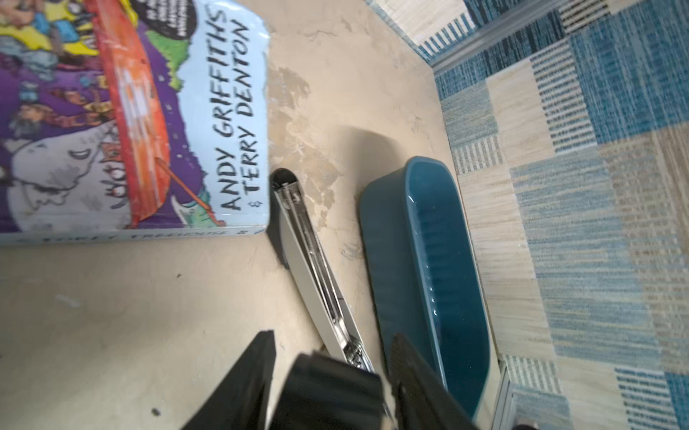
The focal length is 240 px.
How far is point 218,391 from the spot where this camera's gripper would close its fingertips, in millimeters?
45

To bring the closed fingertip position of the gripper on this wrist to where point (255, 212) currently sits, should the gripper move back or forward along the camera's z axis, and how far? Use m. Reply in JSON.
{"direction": "forward", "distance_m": 0.058}

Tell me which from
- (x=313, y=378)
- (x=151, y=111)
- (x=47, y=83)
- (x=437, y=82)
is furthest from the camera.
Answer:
(x=437, y=82)

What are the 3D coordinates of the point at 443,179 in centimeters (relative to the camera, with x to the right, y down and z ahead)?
(15.0, -3.5, 32.1)

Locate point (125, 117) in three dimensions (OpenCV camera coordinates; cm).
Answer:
(-9.4, -3.9, 11.1)

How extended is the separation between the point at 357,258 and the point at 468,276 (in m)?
0.174

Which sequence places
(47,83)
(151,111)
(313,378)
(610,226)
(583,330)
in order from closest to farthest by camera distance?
(313,378) → (47,83) → (151,111) → (610,226) → (583,330)

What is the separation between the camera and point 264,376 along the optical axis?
0.249ft

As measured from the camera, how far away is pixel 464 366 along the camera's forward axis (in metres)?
0.294

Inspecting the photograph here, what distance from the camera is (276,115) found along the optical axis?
0.683ft

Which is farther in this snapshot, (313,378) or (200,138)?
(200,138)

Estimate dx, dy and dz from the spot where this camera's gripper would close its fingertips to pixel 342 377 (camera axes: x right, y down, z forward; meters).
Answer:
(0.004, -0.005, -0.026)

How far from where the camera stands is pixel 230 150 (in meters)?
0.145

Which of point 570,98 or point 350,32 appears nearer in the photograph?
point 350,32

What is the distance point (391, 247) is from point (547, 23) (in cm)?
63.1

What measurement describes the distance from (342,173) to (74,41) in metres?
0.202

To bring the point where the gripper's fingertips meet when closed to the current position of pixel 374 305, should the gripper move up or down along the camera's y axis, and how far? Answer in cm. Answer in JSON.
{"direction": "down", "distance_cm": 4.8}

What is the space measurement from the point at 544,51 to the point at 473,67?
0.441 ft

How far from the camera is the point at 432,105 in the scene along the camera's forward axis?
0.553m

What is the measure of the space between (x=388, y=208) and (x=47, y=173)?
21.3cm

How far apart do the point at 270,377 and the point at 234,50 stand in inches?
6.48

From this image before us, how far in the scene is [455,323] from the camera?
0.330 m

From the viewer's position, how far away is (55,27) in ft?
0.316

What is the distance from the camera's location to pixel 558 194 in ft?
1.682

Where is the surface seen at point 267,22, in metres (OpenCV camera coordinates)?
(-0.058, -0.159, 0.222)

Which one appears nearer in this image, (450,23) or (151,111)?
(151,111)

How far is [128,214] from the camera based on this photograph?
108 millimetres
